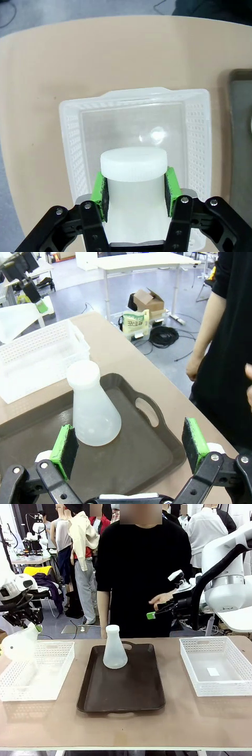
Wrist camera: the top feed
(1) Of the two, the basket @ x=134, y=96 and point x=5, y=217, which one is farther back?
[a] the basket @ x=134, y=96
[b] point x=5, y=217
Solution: [b]
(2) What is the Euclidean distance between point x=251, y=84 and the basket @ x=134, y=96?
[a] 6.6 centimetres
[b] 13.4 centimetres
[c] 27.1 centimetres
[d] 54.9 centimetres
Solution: [c]
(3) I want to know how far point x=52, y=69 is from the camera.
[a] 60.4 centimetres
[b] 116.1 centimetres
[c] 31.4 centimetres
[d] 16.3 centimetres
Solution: [c]
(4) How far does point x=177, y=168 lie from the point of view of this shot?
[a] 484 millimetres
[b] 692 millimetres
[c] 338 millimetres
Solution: [c]
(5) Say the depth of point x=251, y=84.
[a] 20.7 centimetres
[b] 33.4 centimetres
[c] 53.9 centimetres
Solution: [b]
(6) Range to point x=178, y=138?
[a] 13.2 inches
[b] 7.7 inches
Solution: [a]
